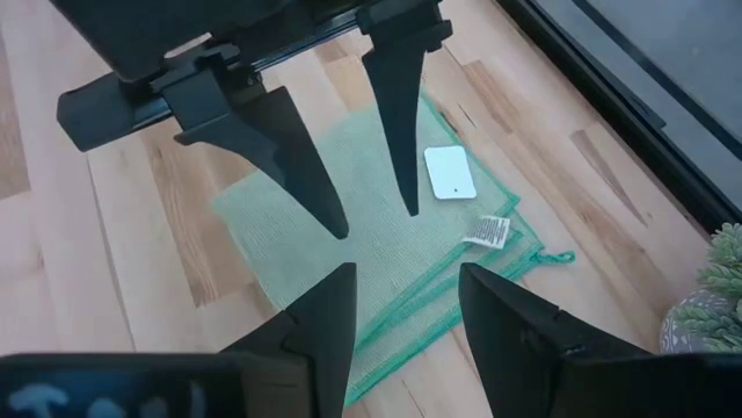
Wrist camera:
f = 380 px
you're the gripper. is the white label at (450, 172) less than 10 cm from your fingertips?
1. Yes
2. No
2. No
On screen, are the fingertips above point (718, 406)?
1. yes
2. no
1. yes
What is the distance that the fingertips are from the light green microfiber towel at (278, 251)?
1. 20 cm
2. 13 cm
1. 20 cm
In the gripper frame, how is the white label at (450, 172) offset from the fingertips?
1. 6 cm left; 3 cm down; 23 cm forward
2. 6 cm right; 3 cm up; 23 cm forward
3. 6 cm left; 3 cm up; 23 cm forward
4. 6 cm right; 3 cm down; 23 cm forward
4. 6 cm right; 3 cm down; 23 cm forward
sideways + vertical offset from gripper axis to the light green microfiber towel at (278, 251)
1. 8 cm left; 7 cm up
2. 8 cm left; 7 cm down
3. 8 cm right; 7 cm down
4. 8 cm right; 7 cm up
2. 8 cm left; 7 cm down
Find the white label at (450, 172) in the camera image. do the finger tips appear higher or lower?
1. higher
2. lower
2. lower
